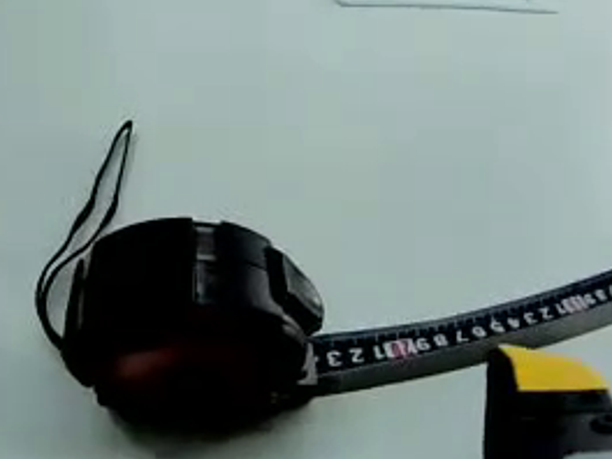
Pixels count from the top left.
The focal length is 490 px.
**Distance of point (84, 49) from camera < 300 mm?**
Nope

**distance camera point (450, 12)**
Point (450, 12) sits about 485 mm away.

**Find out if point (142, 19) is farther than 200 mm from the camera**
Yep

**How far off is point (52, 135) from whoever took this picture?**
302 mm from the camera.

